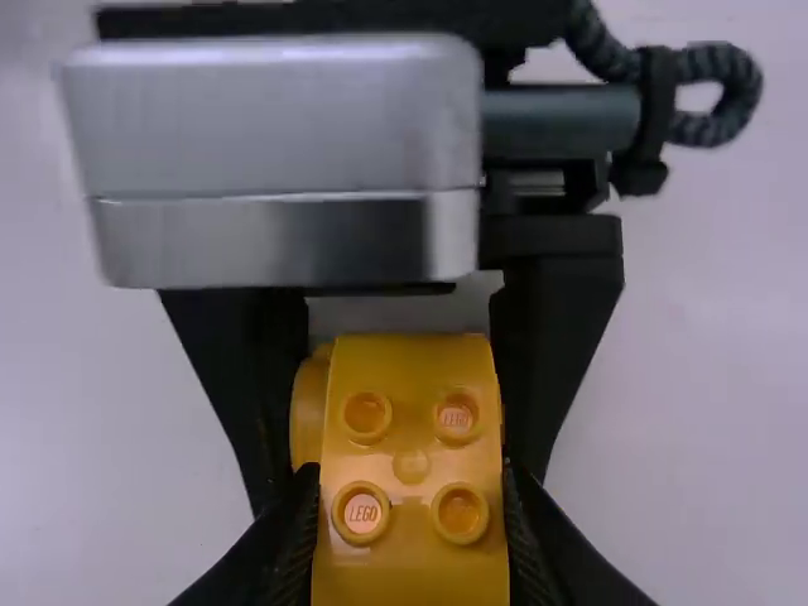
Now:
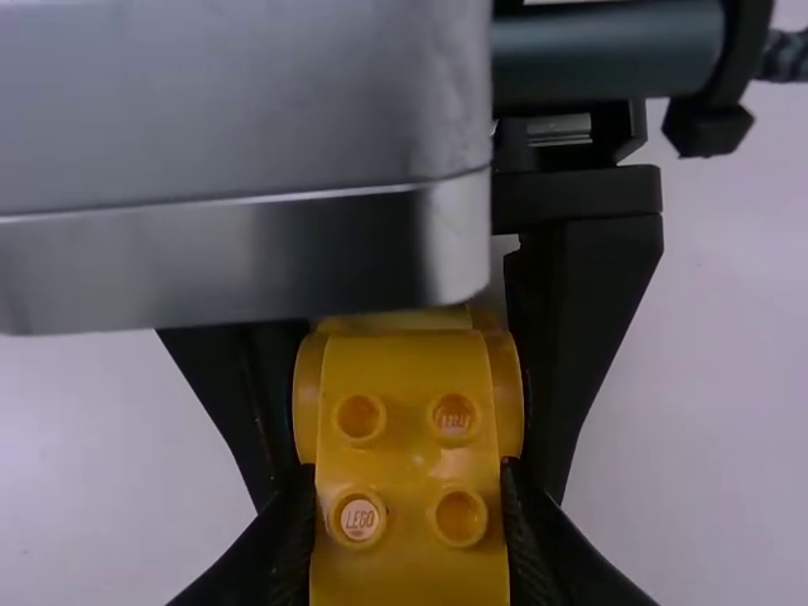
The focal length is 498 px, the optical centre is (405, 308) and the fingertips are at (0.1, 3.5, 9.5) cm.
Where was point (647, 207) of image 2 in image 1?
[610, 249]
